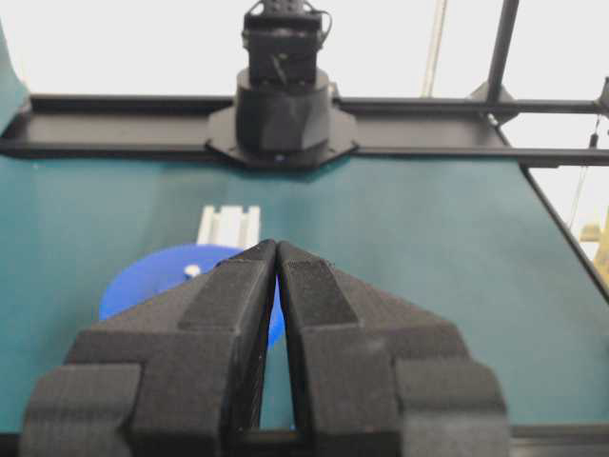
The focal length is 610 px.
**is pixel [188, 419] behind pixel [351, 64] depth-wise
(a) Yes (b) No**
b

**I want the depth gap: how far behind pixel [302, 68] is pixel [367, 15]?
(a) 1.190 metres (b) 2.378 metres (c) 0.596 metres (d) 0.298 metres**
c

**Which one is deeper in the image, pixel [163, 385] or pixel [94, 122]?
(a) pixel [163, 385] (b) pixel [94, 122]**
b

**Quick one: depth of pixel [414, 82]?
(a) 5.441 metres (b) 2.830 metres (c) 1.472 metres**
c

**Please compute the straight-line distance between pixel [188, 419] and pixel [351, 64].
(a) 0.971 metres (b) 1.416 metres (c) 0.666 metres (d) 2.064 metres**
b

